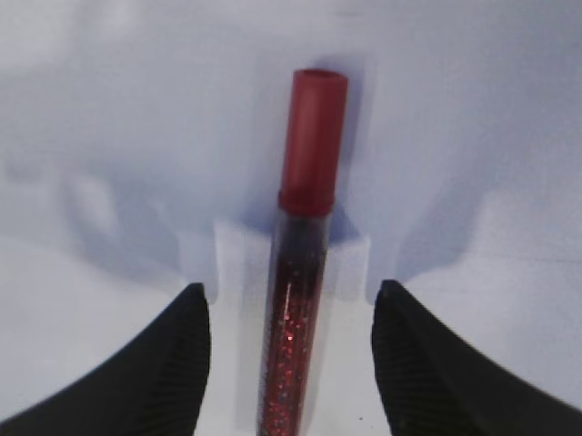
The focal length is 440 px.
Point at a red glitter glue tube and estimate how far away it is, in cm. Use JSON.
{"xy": [320, 90], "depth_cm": 9.5}
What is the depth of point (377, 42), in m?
0.099
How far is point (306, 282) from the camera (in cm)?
11.7
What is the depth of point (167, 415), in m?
0.084
